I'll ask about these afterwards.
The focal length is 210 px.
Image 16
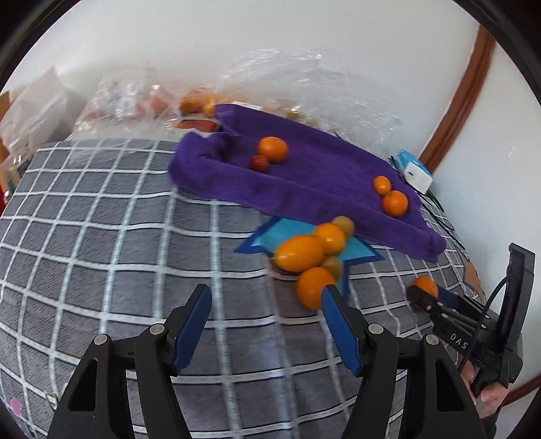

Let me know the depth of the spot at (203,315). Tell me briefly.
That's 9.2 cm.
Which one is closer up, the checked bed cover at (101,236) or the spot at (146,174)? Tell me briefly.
the checked bed cover at (101,236)
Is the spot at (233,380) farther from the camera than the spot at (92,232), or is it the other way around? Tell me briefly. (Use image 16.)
The spot at (92,232) is further away.
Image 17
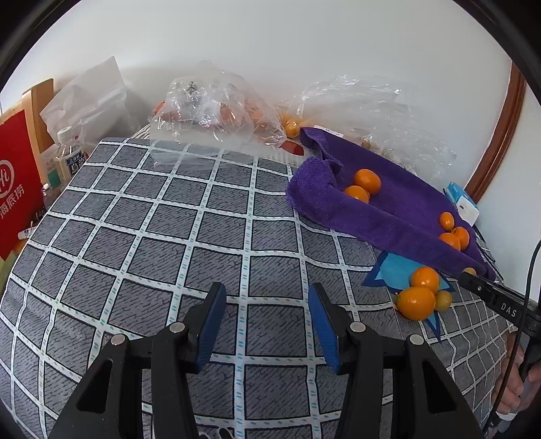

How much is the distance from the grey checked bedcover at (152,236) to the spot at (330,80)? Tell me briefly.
roughly 40.4 cm
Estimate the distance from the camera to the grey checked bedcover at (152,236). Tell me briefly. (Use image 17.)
14.0 cm, roughly.
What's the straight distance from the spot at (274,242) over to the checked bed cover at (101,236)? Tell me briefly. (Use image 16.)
Just about 15.5 cm.
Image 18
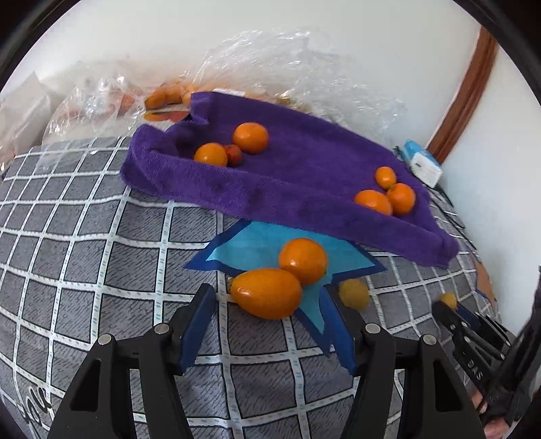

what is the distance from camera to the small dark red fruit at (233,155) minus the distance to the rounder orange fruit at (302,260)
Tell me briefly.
By about 5.8 cm.
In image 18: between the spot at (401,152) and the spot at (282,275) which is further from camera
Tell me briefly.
That would be the spot at (401,152).
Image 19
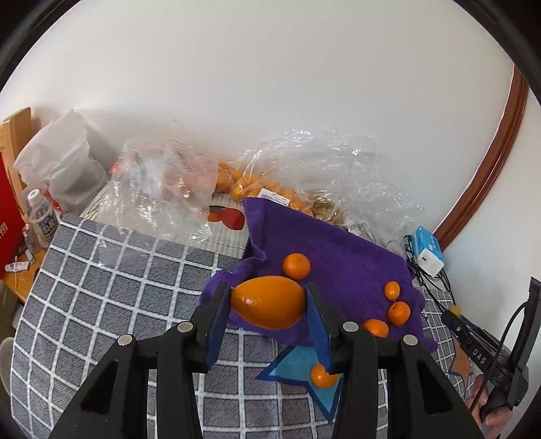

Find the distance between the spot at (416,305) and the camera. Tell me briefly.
I'd say 29.1 cm.
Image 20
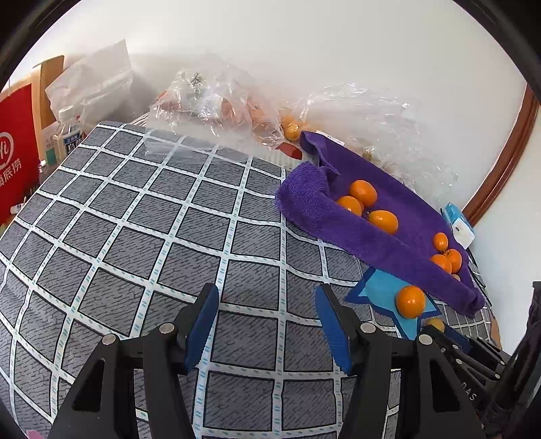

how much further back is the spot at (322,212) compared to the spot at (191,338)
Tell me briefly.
It's 10.9 cm deeper.
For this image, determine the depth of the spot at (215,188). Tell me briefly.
Looks like 18.6 cm.
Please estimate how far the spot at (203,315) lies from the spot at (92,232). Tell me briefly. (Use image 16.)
Just about 13.1 cm.
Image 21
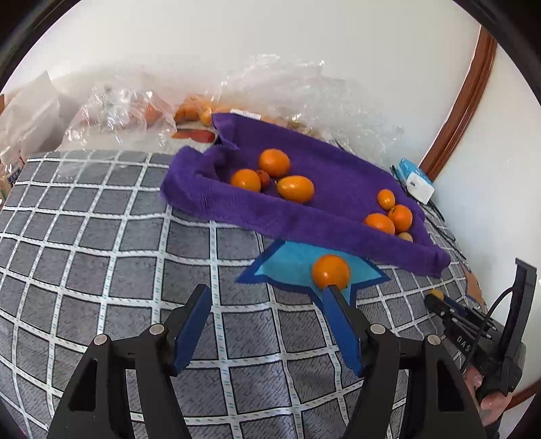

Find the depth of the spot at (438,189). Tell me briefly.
Around 52.3 cm.
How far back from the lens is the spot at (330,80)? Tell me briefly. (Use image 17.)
Maybe 30.8 cm.
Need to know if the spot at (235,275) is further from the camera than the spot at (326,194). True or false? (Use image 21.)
False
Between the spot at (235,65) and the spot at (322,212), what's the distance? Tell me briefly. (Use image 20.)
About 38.6 cm, straight-line.
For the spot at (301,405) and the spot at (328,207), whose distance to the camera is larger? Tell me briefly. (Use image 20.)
I think the spot at (328,207).
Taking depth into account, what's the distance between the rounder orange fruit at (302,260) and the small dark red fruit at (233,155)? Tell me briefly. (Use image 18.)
Around 12.2 cm.
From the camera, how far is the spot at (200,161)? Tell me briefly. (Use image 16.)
The spot at (200,161) sits about 17.4 cm away.
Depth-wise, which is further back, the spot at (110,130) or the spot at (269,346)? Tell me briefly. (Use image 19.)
The spot at (110,130) is deeper.
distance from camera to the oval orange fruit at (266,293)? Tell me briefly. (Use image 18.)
About 10.7 cm.
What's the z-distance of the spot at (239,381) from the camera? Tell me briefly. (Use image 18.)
Around 9.2 cm.
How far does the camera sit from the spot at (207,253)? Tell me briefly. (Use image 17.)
Roughly 14.4 cm from the viewpoint.
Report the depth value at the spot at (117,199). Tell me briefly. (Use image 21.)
I'd estimate 16.1 cm.
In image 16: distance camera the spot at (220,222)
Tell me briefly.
The spot at (220,222) sits about 18.4 cm away.
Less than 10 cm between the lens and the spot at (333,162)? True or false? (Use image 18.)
False
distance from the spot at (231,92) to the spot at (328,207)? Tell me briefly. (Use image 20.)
About 22.7 cm.
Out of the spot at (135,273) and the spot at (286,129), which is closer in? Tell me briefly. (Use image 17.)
The spot at (135,273), I think.
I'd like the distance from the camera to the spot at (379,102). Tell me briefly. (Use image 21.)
Depth: 40.1 cm.
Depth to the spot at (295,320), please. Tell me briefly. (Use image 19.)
Around 10.5 cm.
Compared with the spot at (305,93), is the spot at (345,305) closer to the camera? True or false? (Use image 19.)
True
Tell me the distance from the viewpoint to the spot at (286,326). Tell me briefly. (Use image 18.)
Roughly 12.2 cm from the viewpoint.
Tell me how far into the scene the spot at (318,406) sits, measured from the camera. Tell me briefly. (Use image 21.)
About 10.0 cm.
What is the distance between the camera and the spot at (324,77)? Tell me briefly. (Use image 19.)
31.0 cm from the camera.
